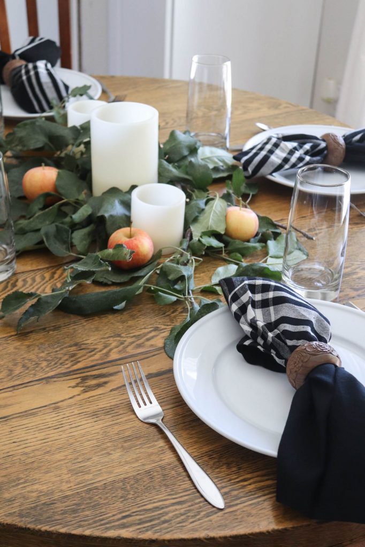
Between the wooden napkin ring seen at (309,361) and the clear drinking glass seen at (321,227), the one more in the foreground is the wooden napkin ring.
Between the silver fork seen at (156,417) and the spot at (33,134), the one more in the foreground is the silver fork seen at (156,417).
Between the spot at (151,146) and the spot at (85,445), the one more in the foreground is the spot at (85,445).
